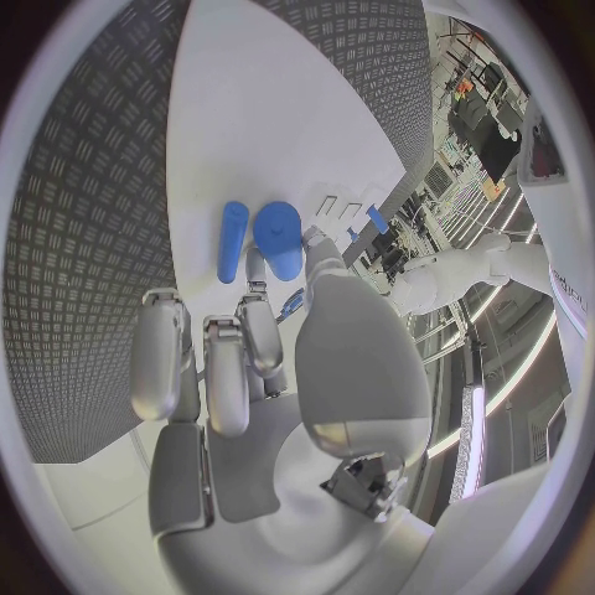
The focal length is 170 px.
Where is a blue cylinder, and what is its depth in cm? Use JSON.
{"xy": [234, 222], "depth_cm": 8.2}
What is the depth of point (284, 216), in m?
0.112
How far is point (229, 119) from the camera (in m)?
0.052
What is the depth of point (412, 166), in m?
0.268
